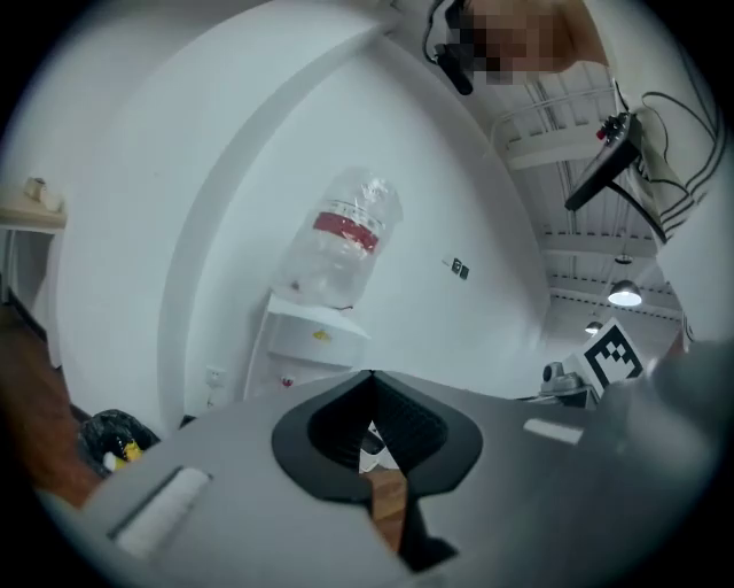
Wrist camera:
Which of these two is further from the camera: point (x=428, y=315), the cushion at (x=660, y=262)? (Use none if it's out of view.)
none
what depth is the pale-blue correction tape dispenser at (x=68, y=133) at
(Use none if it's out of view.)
none
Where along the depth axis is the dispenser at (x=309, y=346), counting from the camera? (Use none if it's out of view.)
40.8 centimetres
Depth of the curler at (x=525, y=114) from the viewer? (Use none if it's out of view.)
none
